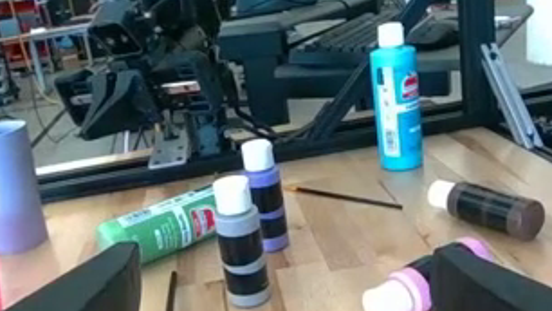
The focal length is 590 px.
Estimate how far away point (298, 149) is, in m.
0.73
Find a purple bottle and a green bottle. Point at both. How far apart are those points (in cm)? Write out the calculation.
Purple bottle: pixel (262, 172), depth: about 49.1 cm
Green bottle: pixel (170, 225), depth: about 52.5 cm
Offset in the image plane: about 9.4 cm
Depth offset = 52.5 - 49.1 = 3.4 cm
Distance = sqrt(offset in the image plane^2 + depth offset^2) = sqrt(9.4^2 + 3.4^2) = 10.0 cm
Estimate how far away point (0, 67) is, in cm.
416.7
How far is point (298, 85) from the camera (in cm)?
90.6
